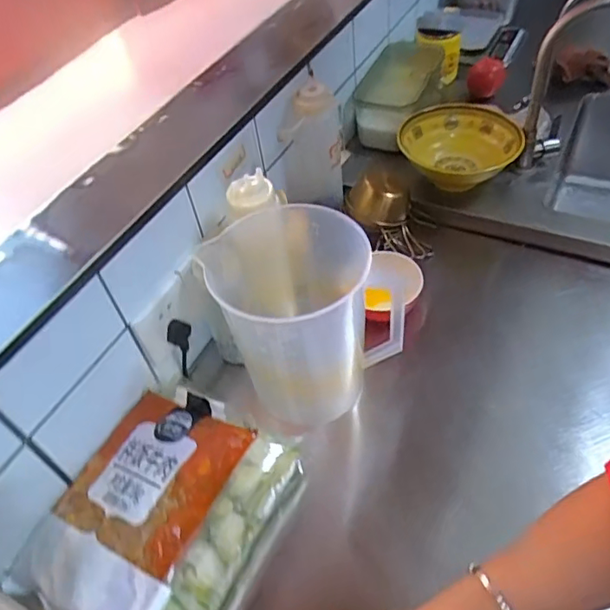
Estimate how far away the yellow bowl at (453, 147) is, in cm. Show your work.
Opposite edges: (397, 142), (526, 142)
Real size ≈ 20.6 cm
Apparent size = 526 − 397 = 129 px
Focal length ≈ 550 px
Distance = focal length × real size / apparent size = 550 × 20.6 / 129 = 87.8 cm
